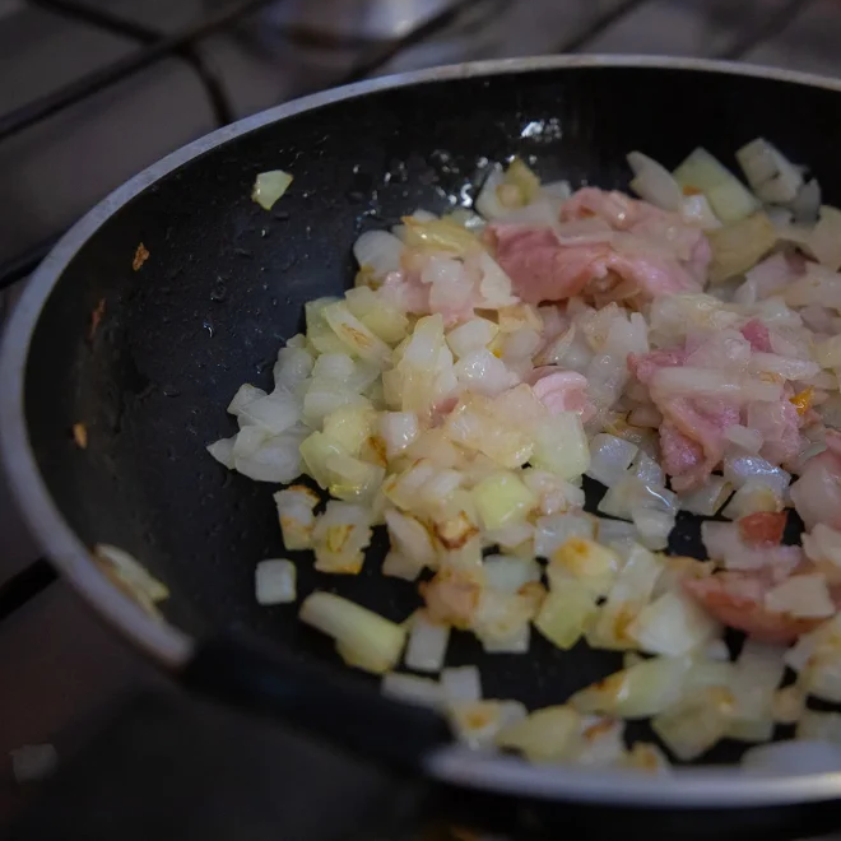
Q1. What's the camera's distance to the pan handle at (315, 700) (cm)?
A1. 24.3 centimeters

